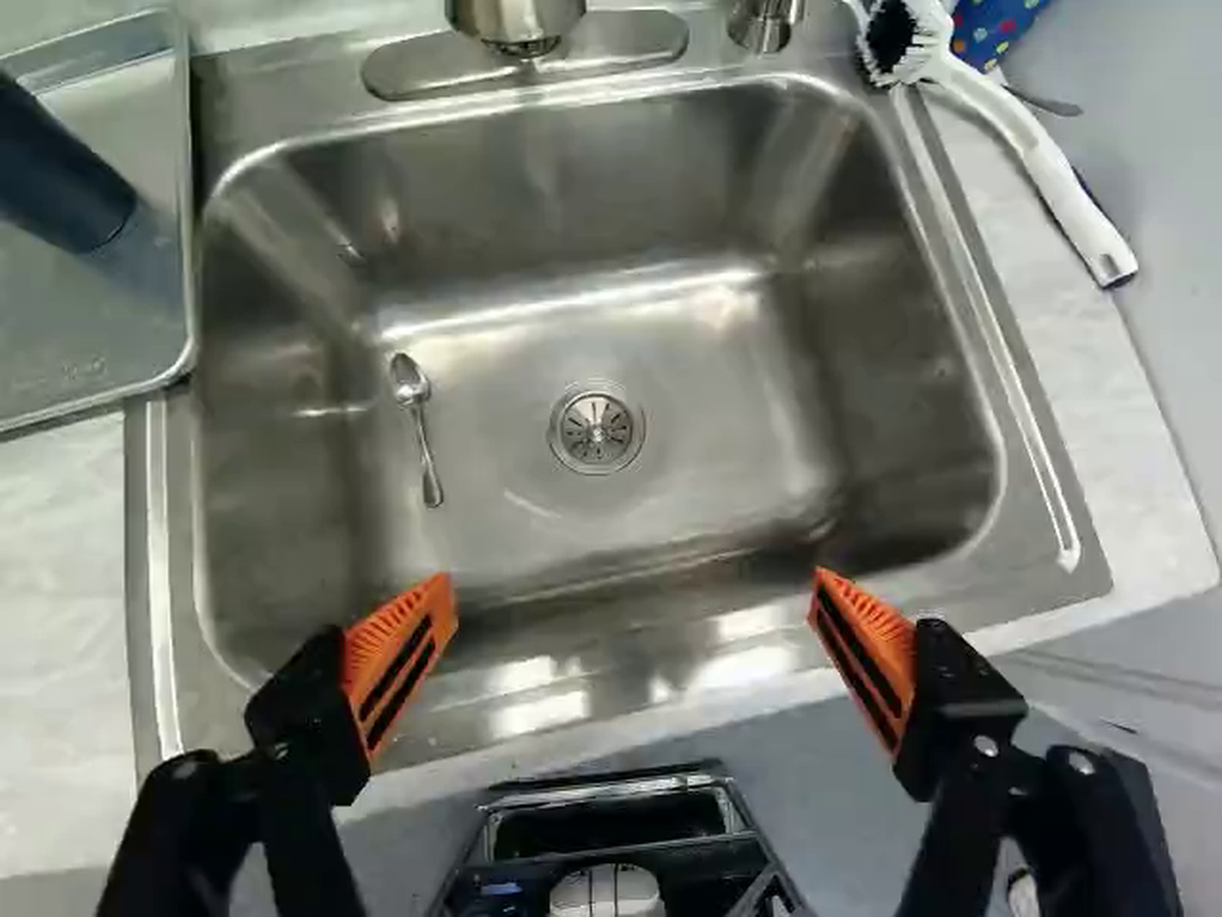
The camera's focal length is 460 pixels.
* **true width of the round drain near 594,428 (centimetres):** 10.4
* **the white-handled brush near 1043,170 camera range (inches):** 13.7
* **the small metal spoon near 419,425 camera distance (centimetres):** 51.7
